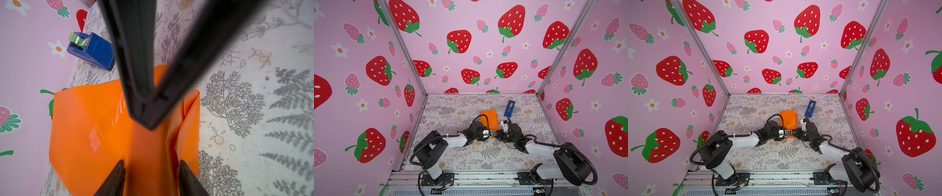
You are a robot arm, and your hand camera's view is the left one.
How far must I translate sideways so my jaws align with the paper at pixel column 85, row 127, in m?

0.077 meters left, more or less.

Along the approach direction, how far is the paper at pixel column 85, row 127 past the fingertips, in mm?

That'd be 42 millimeters.

